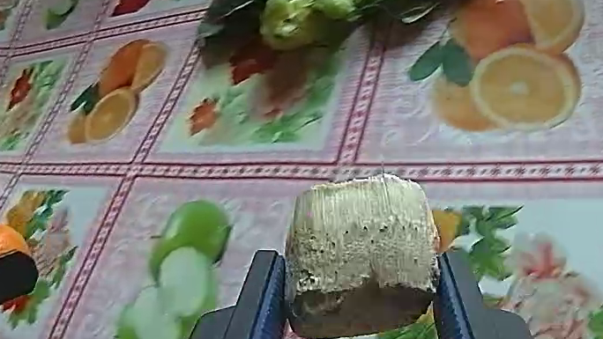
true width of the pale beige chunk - 30 mm
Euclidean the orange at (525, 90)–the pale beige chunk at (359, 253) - 142 mm
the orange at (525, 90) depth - 221 mm
